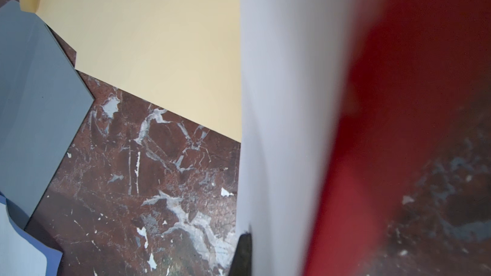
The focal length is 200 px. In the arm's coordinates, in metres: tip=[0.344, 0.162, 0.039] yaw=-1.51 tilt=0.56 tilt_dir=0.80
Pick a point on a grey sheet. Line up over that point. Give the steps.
Grey sheet: pixel (30, 99)
Spot straight below the gripper: (271, 214)
Offset right in the picture ≈ -0.262 m
Offset up in the picture ≈ 0.068 m
Picture right, in the arm's axes = (cos(yaw), sin(yaw)) = (cos(-1.51), sin(-1.51)) = (0.061, -0.998)
Picture up, in the arm's axes = (-sin(yaw), cos(yaw)) = (0.998, 0.061)
Move = offset right * picture right + offset up * picture up = -0.262 * (0.061, -0.998) + 0.068 * (0.998, 0.061) = (0.052, 0.266) m
Goal = tip + move = (0.344, 0.162) + (0.052, 0.266) = (0.396, 0.428) m
Length of the move = sqrt(0.052^2 + 0.266^2) = 0.271 m
Lined up before the move (within 0.02 m)? 0.271 >= 0.02, so no
